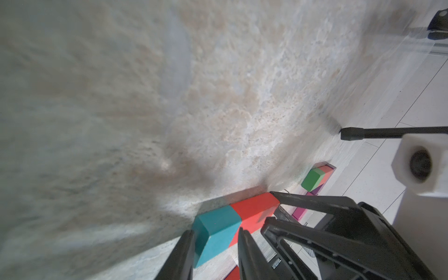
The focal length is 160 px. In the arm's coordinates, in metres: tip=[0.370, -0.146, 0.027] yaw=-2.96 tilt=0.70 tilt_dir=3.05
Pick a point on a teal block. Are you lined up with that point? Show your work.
Teal block: at (216, 223)
Spot straight below the gripper: (218, 235)
Error right in the picture ≈ 0.003 m
Error up in the picture ≈ 0.005 m
Picture right, in the arm's axes = (cos(yaw), sin(yaw)) = (cos(-2.96), sin(-2.96)) = (-0.984, -0.181)
Picture up, in the arm's axes = (-sin(yaw), cos(yaw)) = (0.181, -0.984)
Move = error right × picture right + error up × picture up = 0.003 × (-0.984, -0.181) + 0.005 × (0.181, -0.984) = (-0.002, -0.005) m
New position = tip + move = (0.370, -0.146) + (-0.002, -0.005) = (0.368, -0.151) m
Length of the move = √((-0.002)² + (-0.005)²) = 0.005 m
Lined up (within 0.02 m)? 0.005 < 0.02, so yes
